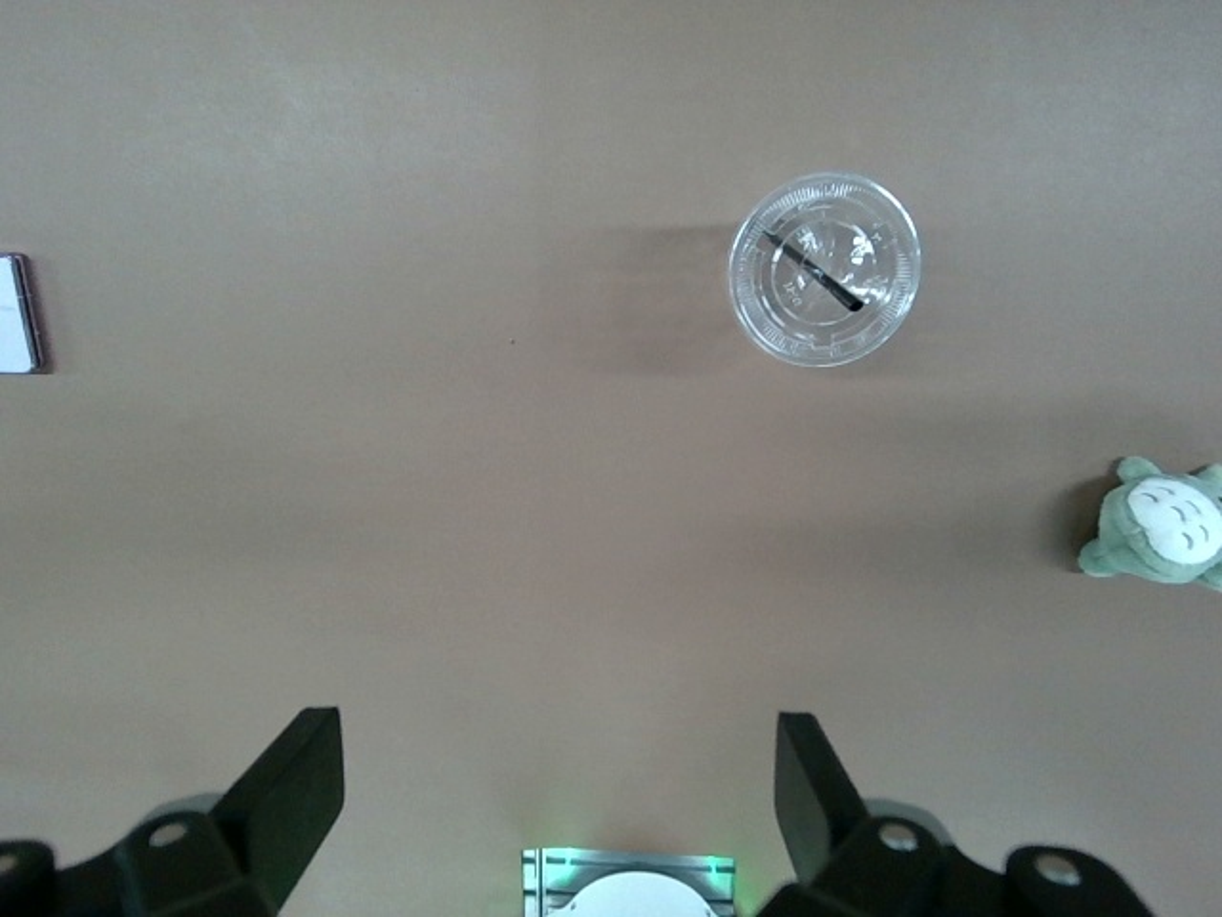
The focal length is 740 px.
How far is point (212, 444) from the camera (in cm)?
57.4
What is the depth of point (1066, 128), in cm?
48.2
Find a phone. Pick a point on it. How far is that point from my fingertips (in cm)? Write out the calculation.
Where the fingertips would meet: at (567, 730), depth ≈ 16.4 cm
Phone: at (18, 314), depth ≈ 53.3 cm
Forward = object depth − fingertip depth = 53.3 − 16.4 = 36.9 cm
Right of the fingertips ≈ -42.4 cm
Down from the fingertips ≈ -16.7 cm
Total distance = √(forward² + right² + down²) = √(36.9² + (-42.4)² + (-16.7)²) = 58.6 cm
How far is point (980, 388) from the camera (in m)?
0.536
